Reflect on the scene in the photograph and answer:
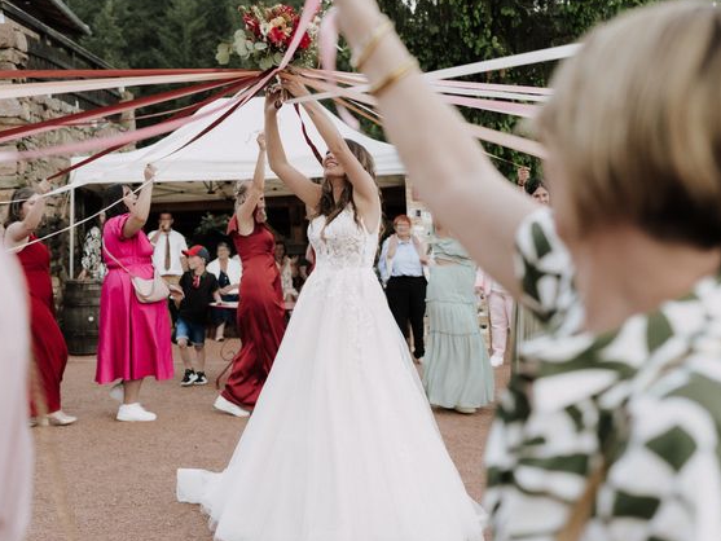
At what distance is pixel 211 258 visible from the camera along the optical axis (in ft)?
53.9

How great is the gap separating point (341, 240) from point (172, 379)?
227 inches

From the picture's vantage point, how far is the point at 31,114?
1134cm

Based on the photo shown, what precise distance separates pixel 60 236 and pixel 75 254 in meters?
0.48

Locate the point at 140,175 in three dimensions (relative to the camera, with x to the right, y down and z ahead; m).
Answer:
(-3.11, -1.35, 11.52)

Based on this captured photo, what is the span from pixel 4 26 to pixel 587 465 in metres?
11.8

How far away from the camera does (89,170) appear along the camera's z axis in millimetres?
11398

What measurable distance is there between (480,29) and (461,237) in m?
14.9

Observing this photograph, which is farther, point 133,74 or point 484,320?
point 484,320

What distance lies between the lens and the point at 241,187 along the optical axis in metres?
7.13

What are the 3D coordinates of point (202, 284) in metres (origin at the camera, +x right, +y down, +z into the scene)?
(-1.84, 0.16, 9.52)

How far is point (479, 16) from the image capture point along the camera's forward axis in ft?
49.3

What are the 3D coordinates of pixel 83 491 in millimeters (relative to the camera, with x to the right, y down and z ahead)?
(-1753, 1396, 5189)

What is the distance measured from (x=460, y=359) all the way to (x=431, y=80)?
15.7 ft

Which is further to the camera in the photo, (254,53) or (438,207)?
(254,53)

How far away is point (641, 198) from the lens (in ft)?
2.87

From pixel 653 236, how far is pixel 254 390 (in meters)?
6.71

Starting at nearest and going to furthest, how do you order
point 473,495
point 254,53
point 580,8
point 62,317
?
point 254,53, point 473,495, point 62,317, point 580,8

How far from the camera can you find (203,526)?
4450 mm

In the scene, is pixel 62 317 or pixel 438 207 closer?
pixel 438 207

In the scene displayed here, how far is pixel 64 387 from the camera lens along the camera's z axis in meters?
9.09

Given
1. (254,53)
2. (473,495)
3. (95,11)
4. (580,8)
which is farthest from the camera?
(95,11)

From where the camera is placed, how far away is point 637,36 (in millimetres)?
895
